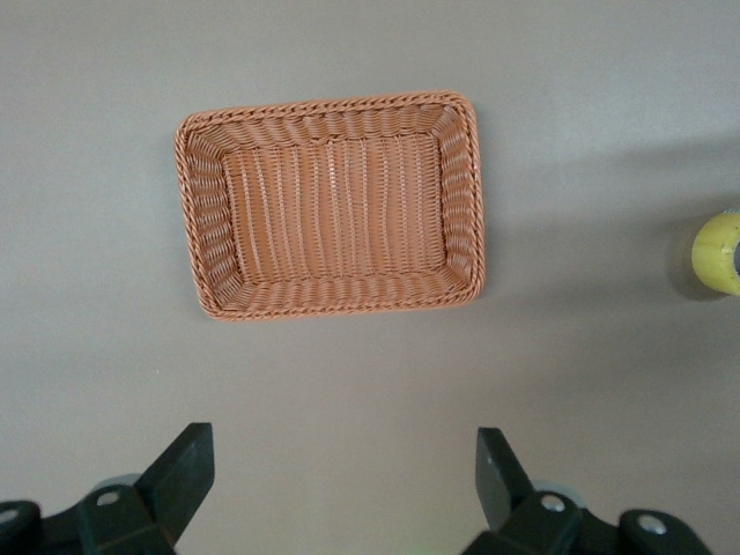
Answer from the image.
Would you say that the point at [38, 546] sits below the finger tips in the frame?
Yep.
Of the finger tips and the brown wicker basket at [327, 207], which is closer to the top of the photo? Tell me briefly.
The brown wicker basket at [327, 207] is nearer the top of the photo than the finger tips.
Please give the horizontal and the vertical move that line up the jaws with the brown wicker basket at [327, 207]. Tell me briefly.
4.9 centimeters left and 12.2 centimeters up.
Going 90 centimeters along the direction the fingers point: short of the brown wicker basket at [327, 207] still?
Nope
